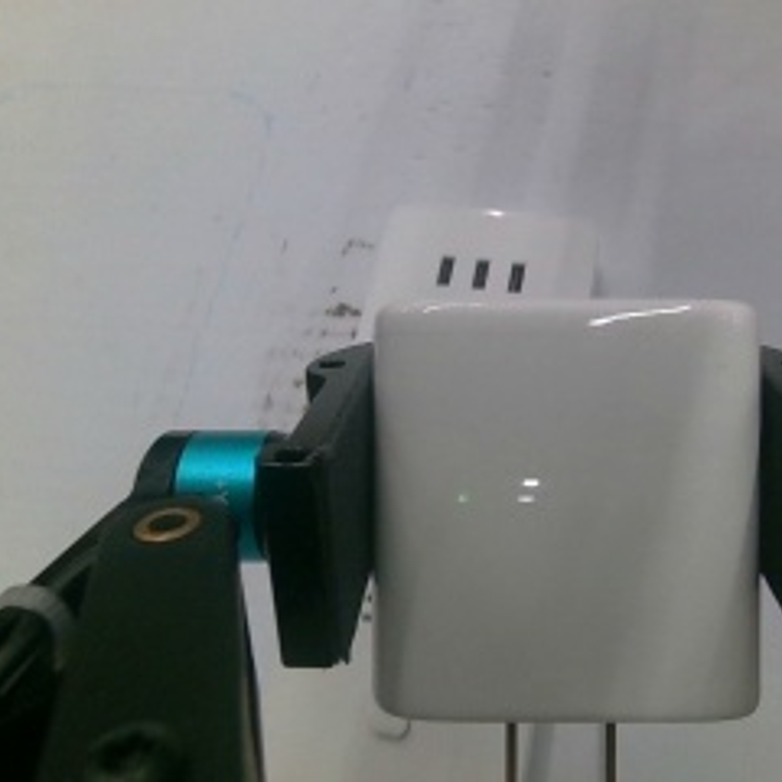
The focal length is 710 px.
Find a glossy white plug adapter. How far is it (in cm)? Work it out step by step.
Location: (571, 408)
Edge pixels: (566, 301), (566, 718)
Size in pixels = 718 - 301 = 417 px
Real size ≈ 5.4 cm
Depth = focal length * real size / size in pixels = 710 * 5.4 / 417 = 9.2 cm
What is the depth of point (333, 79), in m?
0.369
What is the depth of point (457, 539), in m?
0.092
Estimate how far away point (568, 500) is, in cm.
9.2
